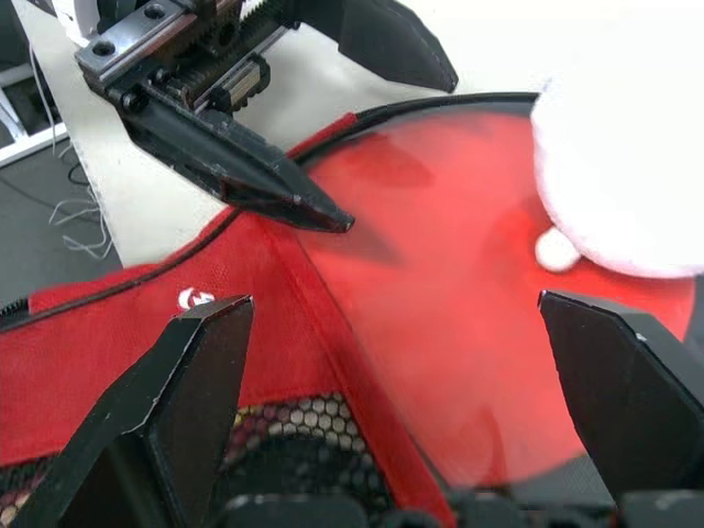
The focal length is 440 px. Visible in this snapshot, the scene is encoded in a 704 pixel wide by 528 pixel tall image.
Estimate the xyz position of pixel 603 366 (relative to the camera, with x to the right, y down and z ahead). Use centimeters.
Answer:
(4.6, 1.8, 7.7)

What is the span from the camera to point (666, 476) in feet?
0.205

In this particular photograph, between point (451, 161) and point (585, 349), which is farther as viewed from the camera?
point (451, 161)

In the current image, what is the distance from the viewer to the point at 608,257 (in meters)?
0.145

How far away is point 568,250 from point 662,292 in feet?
0.113

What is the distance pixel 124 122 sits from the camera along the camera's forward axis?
136 mm

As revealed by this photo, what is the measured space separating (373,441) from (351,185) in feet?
0.343

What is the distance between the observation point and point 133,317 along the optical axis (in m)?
0.156

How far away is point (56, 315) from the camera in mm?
152

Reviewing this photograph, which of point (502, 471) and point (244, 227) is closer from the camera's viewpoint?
point (502, 471)

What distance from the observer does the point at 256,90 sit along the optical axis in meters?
0.178

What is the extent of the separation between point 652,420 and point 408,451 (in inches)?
3.04

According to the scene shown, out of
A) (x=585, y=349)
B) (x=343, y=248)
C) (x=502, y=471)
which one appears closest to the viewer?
(x=585, y=349)

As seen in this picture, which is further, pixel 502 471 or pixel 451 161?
pixel 451 161

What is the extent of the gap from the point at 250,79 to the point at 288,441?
5.18 inches

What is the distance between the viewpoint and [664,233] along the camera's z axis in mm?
130

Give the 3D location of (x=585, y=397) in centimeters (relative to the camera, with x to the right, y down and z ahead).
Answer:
(4.6, 2.6, 8.2)

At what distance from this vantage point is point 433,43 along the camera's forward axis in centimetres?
15.9

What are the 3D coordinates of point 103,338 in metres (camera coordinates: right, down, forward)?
(-0.085, 0.026, 0.151)

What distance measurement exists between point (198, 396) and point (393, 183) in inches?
5.41

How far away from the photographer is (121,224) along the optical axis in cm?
18.0

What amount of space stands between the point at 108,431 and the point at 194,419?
0.046 ft

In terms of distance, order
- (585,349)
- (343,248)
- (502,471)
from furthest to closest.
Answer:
(343,248) > (502,471) > (585,349)
